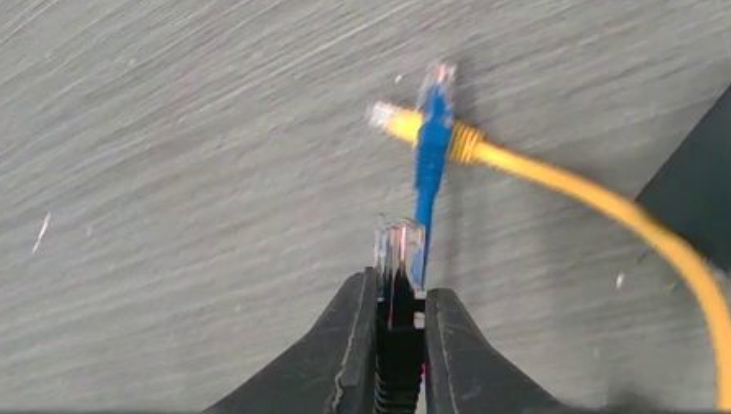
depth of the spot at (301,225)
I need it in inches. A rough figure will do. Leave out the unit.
11

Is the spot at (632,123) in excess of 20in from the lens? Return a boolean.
False

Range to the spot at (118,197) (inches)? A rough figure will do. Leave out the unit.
14

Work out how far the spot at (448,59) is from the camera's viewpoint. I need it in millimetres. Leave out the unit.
252

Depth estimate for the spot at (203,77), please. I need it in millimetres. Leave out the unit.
322

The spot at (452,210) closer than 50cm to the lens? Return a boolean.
True

